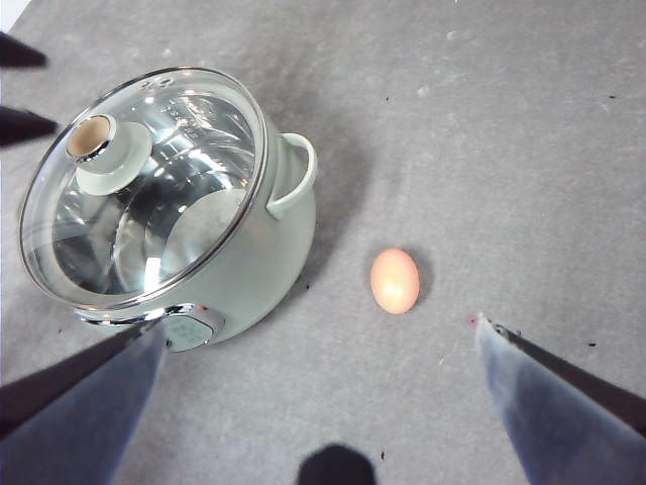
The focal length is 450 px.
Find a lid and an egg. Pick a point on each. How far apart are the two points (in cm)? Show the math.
Lid: at (144, 186), depth ≈ 48.0 cm
Egg: at (394, 275), depth ≈ 38.9 cm
Offset in the image plane ≈ 26.4 cm
Depth offset = 48.0 - 38.9 = 9.1 cm
Total distance = sqrt(offset in the image plane^2 + depth offset^2) = sqrt(26.4^2 + 9.1^2) = 27.9 cm
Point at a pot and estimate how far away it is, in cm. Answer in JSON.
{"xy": [169, 212], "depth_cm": 49.7}
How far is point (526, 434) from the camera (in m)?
0.108
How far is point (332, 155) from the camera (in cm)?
51.1
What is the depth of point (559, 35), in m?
0.484
